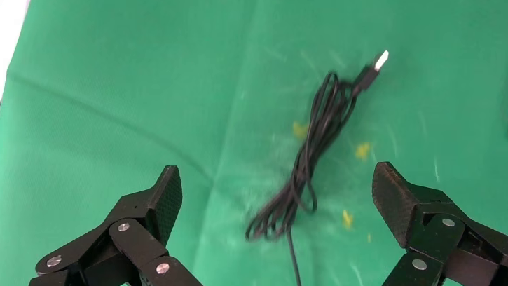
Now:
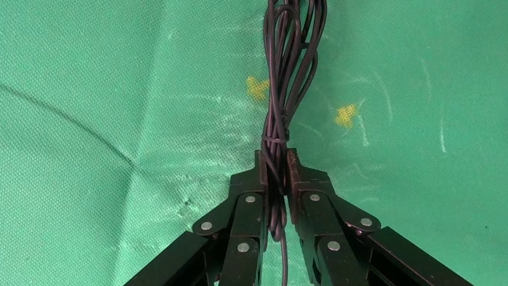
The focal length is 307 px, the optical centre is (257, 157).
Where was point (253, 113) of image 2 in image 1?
[296, 148]
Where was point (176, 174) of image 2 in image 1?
[242, 190]
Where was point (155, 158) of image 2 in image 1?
[229, 178]
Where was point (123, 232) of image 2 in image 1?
[203, 229]
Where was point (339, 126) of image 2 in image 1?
[357, 158]
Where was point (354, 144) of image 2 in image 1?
[369, 173]
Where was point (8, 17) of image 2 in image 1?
[142, 83]
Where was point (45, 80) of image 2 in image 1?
[161, 124]
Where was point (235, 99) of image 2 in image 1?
[284, 138]
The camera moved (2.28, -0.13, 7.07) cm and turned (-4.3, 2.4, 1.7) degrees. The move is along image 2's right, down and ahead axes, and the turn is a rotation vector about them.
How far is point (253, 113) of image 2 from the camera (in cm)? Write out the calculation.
In image 1: (296, 148)
Lens distortion: small
Without the rotation = (296, 148) rotated by (4.3, -2.4, -1.7) degrees = (283, 124)
Disparity in x = 283 - 253 = 30 px
Pixels from centre = 283 - 257 = 26 px
Depth = (focal length * move right - pixels from centre * move ahead) / disparity = (307 * 2.28 - 26 * 7.07) / 30 = (699.96 - 183.82) / 30 = 516.14 / 30 = 17.2 cm
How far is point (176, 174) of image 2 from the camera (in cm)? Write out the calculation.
In image 1: (242, 190)
Lens distortion: small
Without the rotation = (242, 190) rotated by (4.3, -2.4, -1.7) degrees = (230, 168)
Disparity in x = 230 - 176 = 54 px
Pixels from centre = 230 - 257 = -27 px
Depth = (focal length * move right - pixels from centre * move ahead) / disparity = (307 * 2.28 - (-27) * 7.07) / 54 = (699.96 - (-190.89)) / 54 = 890.85 / 54 = 16.5 cm
